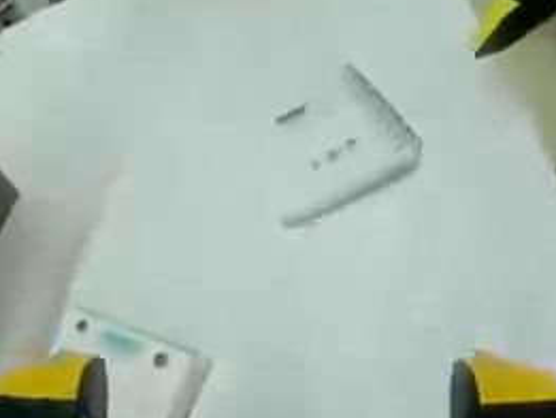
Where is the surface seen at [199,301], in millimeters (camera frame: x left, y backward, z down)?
(43, -243, 52)

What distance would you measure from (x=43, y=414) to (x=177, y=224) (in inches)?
8.22

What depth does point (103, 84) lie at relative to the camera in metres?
0.445

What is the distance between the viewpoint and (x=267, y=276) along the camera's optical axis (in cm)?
24.0

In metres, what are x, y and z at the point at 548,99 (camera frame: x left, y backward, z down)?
(-0.859, -1.203, -0.320)

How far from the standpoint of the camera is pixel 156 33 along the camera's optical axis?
0.485m

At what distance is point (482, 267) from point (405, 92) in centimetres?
14.4

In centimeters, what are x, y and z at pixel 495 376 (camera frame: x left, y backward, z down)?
(-5.1, -9.3, 4.2)

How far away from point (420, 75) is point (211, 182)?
0.167m

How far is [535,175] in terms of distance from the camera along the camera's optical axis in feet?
0.730

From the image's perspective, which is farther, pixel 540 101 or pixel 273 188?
pixel 540 101

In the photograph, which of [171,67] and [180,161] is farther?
[171,67]

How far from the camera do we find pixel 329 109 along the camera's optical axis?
288 millimetres

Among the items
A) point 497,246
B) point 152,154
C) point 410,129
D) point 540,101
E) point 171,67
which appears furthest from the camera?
point 540,101

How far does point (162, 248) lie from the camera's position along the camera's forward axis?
275mm

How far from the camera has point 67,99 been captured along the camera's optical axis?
1.482 ft

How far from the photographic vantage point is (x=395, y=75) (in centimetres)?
31.0

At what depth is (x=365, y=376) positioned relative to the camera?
0.191 meters

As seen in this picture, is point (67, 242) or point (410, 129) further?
point (67, 242)

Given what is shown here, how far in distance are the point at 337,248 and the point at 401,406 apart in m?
0.092

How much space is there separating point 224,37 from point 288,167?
0.220 metres

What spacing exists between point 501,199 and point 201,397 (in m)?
0.186

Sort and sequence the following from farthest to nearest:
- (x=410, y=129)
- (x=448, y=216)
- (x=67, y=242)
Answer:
1. (x=67, y=242)
2. (x=410, y=129)
3. (x=448, y=216)
